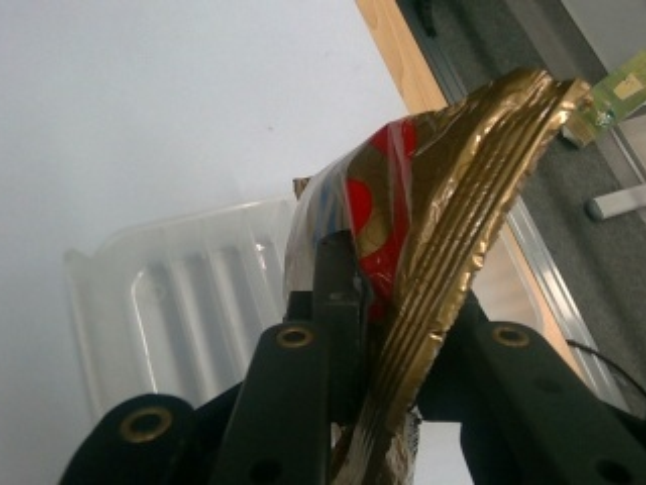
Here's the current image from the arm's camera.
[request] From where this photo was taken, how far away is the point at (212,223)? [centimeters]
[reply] about 32.2 cm
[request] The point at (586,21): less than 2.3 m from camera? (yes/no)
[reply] yes
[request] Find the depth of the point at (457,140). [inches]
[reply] about 2.8 in
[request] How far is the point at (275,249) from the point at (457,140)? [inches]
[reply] about 10.4 in
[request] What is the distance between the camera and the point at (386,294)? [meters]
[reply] about 0.079 m
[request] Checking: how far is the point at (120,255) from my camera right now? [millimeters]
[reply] about 300 mm
